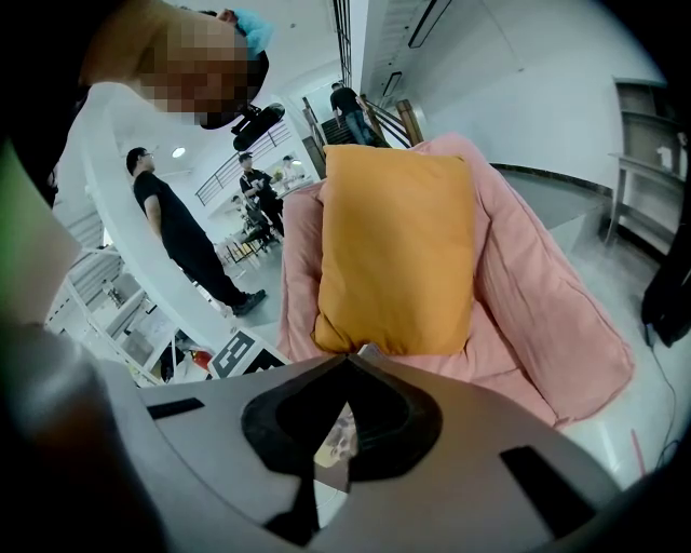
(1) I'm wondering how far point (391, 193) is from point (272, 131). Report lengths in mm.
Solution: ~6779 mm.
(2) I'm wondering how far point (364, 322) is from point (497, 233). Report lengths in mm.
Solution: ~358 mm.
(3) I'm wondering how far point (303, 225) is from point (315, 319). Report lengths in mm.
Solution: ~279 mm.
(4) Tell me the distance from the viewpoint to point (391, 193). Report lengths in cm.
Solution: ~29.4 cm.
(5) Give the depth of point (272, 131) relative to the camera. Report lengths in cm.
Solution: ~424.0 cm.
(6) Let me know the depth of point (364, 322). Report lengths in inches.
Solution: ~12.0 in.
